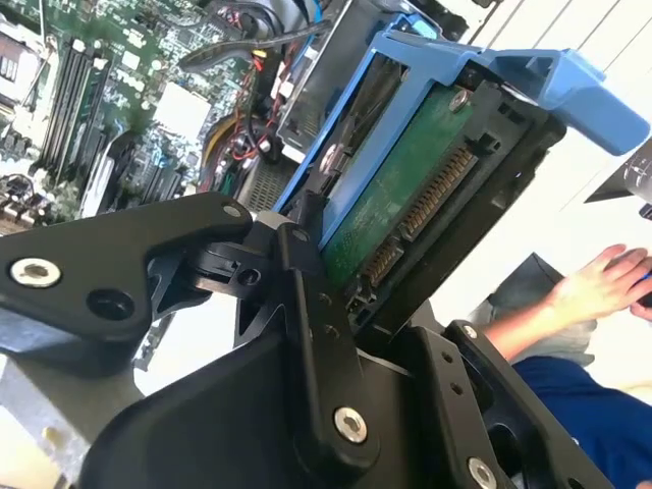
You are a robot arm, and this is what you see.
> How far is the point at 492,278 to the point at 150,183 (millimeters)?
Approx. 444 mm
> Is the point at 460,243 at less than 80 mm from the camera?
No
> Give me the range from the camera to the point at 418,282. Use millimeters.
Approx. 104 mm
> How far is the point at 492,278 from where the picture was taken (millimeters)?
Approx. 541 mm
> How far is the point at 646,194 from where the picture was taken (millimeters)?
Approx. 472 mm
